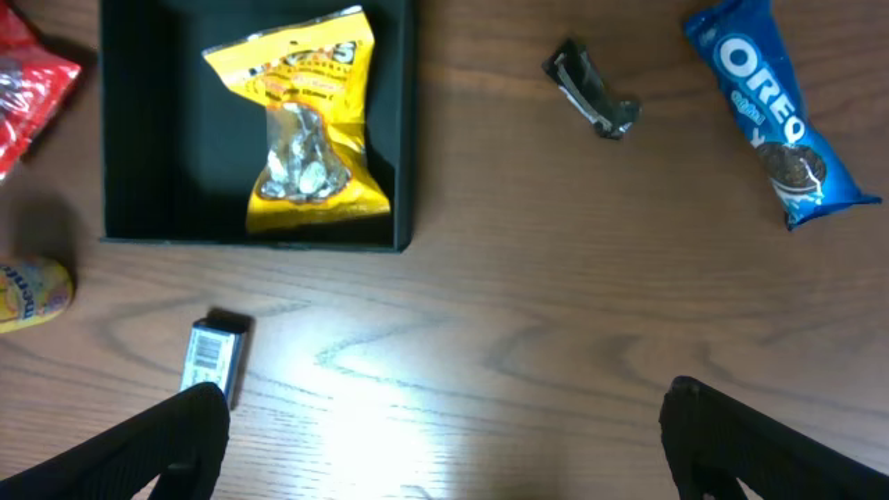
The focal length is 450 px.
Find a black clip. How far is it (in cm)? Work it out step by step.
Pixel: (591, 90)
Opposite edges: (555, 52), (629, 129)
Span in pixels = √((629 − 555)² + (129 − 52)²) = 107 px
True span ≈ 8.2 cm
Distance from the camera = focal length × true span ÷ span in pixels = 450 × 8.2 ÷ 107 = 34.5 cm
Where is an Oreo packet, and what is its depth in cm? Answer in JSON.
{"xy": [778, 118], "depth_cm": 32.1}
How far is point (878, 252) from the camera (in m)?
0.365
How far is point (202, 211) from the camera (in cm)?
36.6
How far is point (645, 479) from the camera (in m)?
0.381
